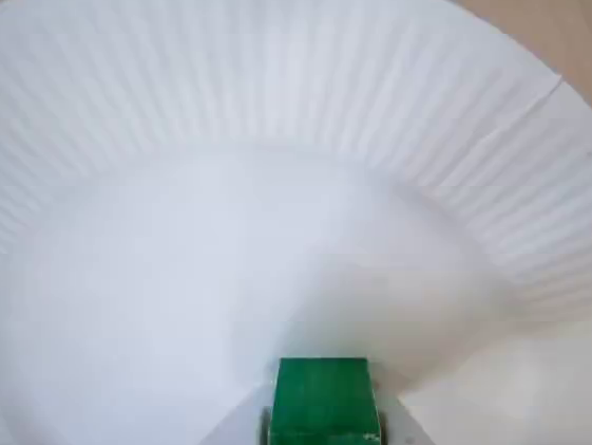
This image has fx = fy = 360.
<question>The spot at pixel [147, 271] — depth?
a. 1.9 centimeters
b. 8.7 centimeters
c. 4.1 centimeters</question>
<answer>b</answer>
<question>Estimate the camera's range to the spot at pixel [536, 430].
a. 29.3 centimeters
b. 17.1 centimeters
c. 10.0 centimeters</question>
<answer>c</answer>
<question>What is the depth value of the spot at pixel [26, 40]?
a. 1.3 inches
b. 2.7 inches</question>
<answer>b</answer>
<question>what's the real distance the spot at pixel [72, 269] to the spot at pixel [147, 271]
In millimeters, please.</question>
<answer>18 millimeters</answer>
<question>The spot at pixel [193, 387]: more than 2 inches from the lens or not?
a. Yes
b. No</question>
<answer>a</answer>
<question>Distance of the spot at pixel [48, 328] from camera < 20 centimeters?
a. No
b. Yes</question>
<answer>b</answer>
